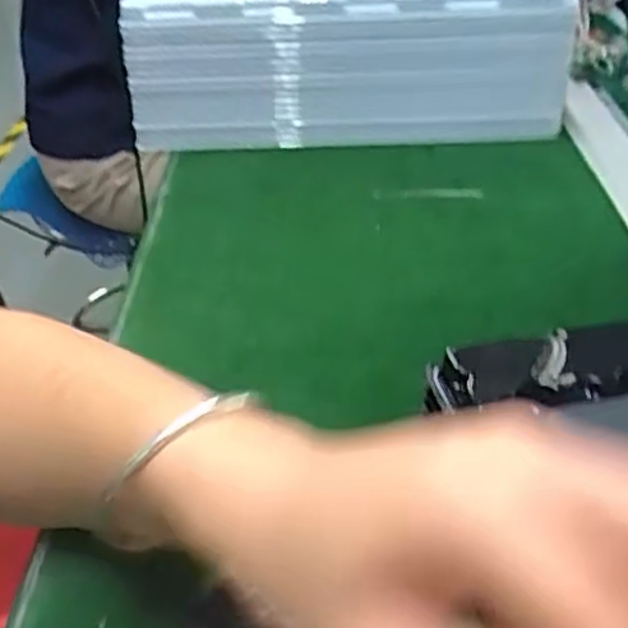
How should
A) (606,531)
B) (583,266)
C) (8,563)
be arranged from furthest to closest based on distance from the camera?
(8,563) → (583,266) → (606,531)

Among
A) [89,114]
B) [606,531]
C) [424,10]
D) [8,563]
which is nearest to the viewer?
[606,531]

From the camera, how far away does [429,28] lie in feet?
1.96

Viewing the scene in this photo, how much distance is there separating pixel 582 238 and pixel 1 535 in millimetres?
854

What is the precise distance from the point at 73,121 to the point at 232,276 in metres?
0.81

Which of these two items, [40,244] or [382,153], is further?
[40,244]

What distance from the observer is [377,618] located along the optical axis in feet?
0.55

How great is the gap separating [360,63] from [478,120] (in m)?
0.11

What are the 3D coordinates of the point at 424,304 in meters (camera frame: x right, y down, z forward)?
(0.064, -0.006, 0.483)

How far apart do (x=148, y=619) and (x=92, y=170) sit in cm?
94.5

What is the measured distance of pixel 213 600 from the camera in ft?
0.97

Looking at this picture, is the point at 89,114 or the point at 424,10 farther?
the point at 89,114

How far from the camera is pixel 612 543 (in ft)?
0.53

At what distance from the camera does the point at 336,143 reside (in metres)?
0.67

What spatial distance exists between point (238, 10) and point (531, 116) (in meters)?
0.24

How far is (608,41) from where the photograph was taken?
0.77 m

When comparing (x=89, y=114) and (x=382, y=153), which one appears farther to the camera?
(x=89, y=114)

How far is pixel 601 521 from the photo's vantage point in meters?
0.16

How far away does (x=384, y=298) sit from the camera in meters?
0.49

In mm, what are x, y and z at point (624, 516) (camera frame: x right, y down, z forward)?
(61, 40, 163)

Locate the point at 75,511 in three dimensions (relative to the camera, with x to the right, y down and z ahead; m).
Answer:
(-0.086, 0.071, 0.292)

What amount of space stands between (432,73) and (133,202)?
665 millimetres

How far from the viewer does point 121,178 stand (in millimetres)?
1128
